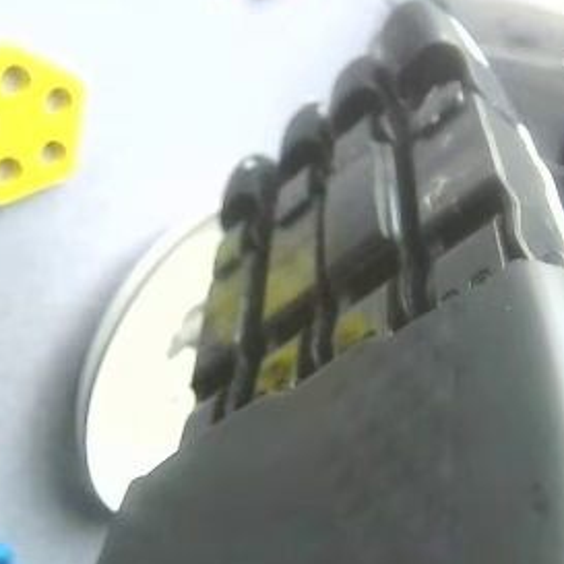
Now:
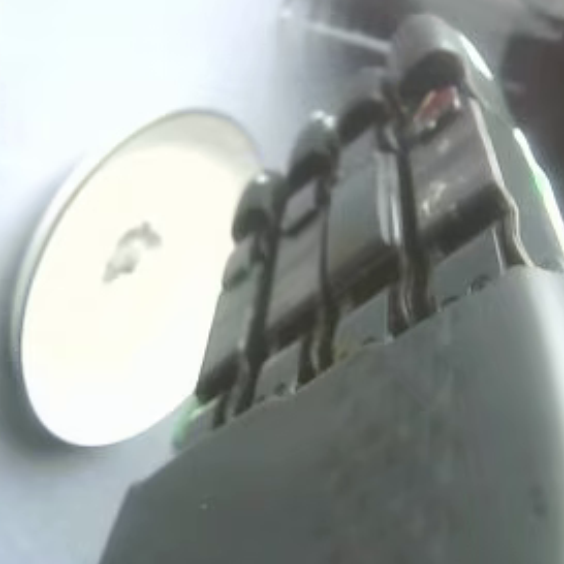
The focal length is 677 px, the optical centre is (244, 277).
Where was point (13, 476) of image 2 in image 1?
[65, 548]
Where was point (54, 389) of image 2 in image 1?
[113, 463]
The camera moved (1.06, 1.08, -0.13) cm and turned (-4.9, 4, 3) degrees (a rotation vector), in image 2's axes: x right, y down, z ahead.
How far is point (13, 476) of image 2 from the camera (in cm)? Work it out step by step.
Same point in image 1: (65, 548)
Lens distortion: small
Without the rotation = (65, 548) rotated by (4.9, -4, -3) degrees = (33, 498)
Disparity in y = 498 - 476 = 22 px
Pixels from centre = 498 - 277 = 221 px
Depth = (focal length * move down - pixels from centre * move ahead) / disparity = (677 * 1.08 - 221 * (-0.13)) / 22 = (731.16 - (-28.73)) / 22 = 759.89 / 22 = 34.5 cm
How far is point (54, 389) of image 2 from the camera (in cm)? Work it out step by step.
Same point in image 1: (113, 463)
Lens distortion: small
Without the rotation = (113, 463) rotated by (4.9, -4, -3) degrees = (75, 412)
Disparity in y = 412 - 389 = 23 px
Pixels from centre = 412 - 277 = 135 px
Depth = (focal length * move down - pixels from centre * move ahead) / disparity = (677 * 1.08 - 135 * (-0.13)) / 23 = (731.16 - (-17.55)) / 23 = 748.71 / 23 = 32.6 cm
